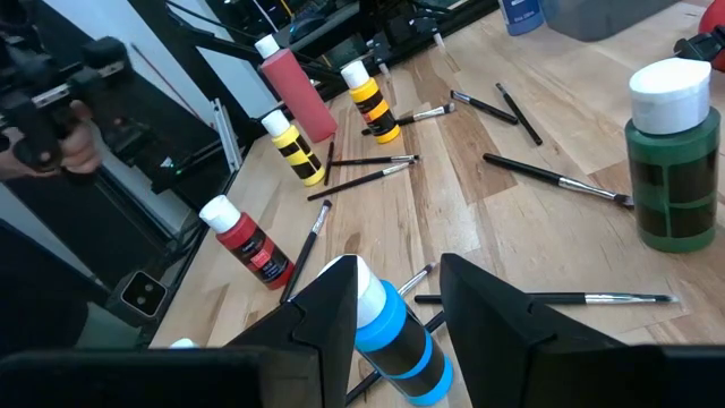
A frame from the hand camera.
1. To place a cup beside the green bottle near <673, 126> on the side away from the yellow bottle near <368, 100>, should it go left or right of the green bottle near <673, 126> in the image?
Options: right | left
right
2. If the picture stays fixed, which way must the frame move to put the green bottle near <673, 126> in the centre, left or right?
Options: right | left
right
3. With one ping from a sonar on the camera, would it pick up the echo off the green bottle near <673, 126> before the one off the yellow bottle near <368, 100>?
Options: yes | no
yes
